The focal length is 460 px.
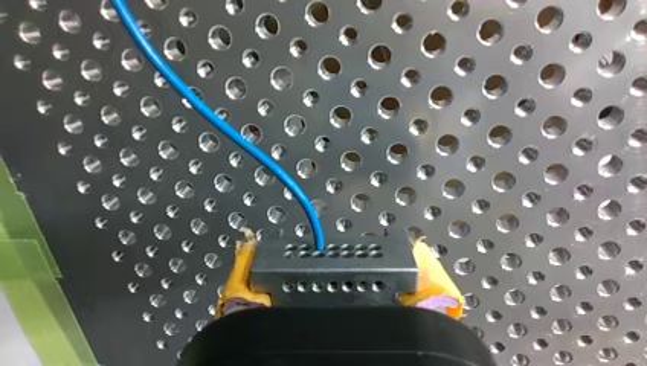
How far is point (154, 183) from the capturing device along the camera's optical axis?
0.708 ft

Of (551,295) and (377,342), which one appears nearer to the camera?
(377,342)

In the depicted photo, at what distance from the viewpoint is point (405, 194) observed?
8.05 inches

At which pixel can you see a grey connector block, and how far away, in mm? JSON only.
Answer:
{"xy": [336, 278], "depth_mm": 111}

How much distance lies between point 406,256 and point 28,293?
0.242m

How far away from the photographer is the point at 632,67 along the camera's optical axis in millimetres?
166

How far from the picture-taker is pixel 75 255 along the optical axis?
0.243 m

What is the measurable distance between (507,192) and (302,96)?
94 millimetres

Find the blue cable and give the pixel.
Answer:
(228,130)

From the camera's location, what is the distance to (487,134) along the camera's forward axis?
184mm

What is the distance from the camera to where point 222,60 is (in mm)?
186

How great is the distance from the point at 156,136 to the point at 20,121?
0.215ft

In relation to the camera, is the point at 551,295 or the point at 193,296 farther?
the point at 193,296

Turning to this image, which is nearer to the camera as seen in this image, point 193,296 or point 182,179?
point 182,179

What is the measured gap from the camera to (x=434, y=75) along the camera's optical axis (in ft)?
0.580

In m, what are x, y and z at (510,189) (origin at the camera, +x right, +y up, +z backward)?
(0.077, 0.003, -0.193)

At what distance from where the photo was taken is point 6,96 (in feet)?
0.679

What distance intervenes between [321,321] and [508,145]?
0.133 m

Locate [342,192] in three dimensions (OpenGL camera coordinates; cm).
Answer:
(0.8, 0.1, -20.5)
